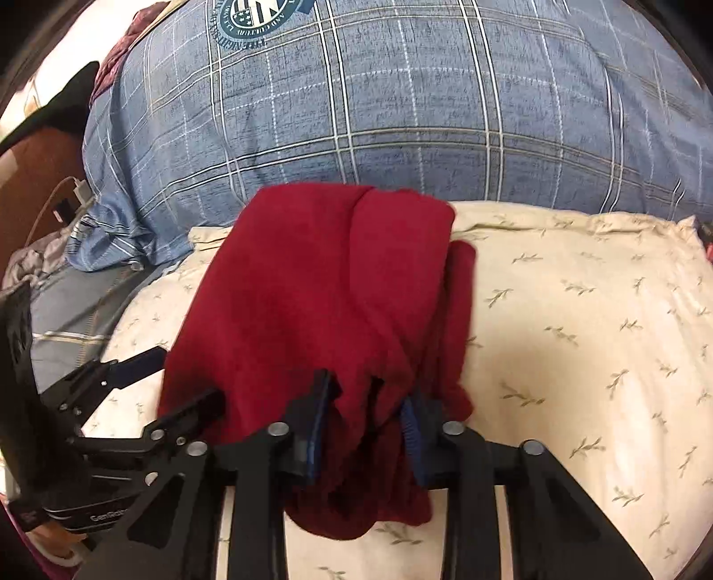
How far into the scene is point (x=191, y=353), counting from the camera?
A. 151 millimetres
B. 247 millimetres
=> A
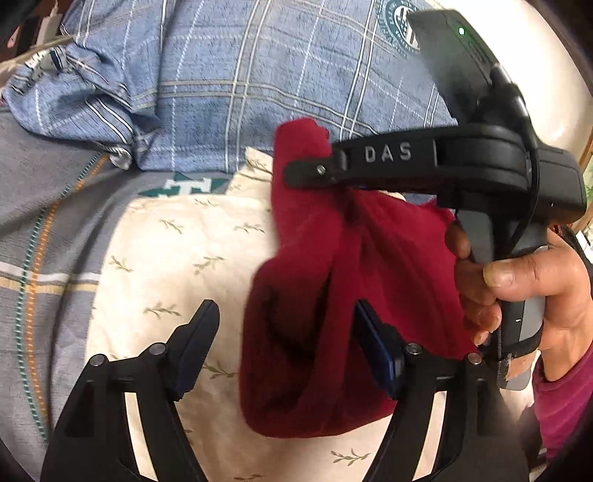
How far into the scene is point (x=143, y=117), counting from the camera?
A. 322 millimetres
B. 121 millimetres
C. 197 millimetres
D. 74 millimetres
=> C
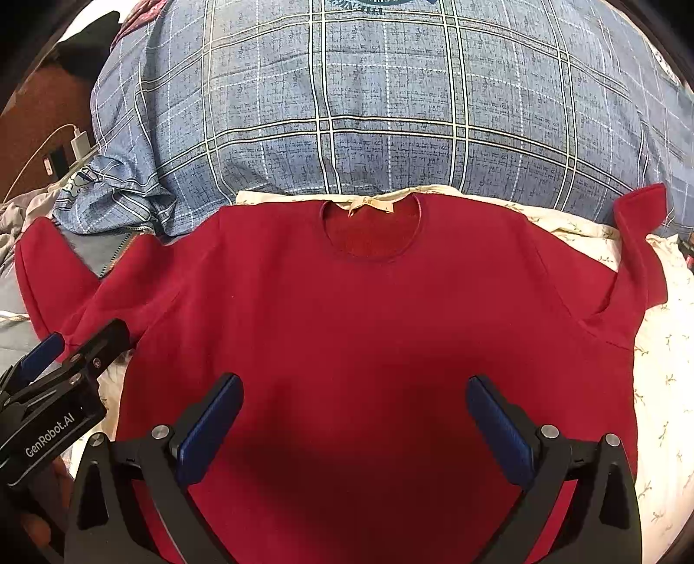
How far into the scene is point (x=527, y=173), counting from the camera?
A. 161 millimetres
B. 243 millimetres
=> B
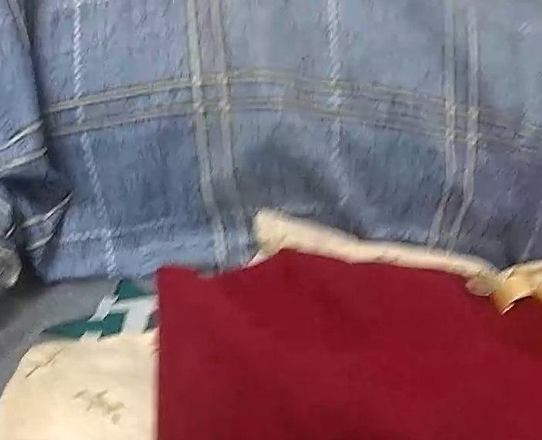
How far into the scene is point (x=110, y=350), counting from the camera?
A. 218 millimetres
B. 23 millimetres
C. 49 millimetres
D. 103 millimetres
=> A
